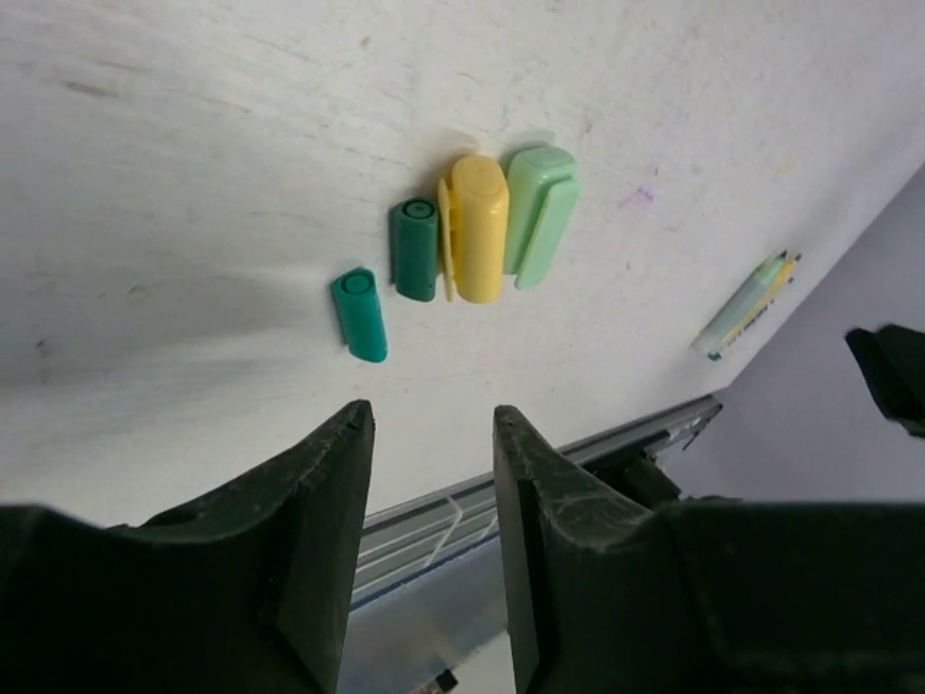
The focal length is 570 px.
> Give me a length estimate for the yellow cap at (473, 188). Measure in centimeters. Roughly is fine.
4 cm
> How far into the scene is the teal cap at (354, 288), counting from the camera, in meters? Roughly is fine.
0.16 m
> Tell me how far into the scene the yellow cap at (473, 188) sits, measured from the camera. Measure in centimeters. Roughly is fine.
15 cm
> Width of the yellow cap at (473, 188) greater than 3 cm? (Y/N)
N
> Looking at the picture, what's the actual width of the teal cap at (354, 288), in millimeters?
12 mm
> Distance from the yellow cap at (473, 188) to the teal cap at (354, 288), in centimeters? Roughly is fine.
4 cm
